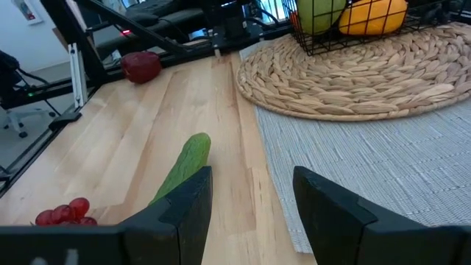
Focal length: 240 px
### Estimate the straight-line distance from the gripper tips to the red fruit at 79,205. A rough figure will do.
The separation between the fingertips and the red fruit at 79,205 measures 20 cm.

### Align with the cucumber at 192,160: left or right?
Relative to the gripper, the cucumber at 192,160 is on the left.

### How far past the fingertips, in the pointing direction, is the cucumber at 192,160? A rough figure will do.
The approach-axis offset between the TCP and the cucumber at 192,160 is 12 cm.

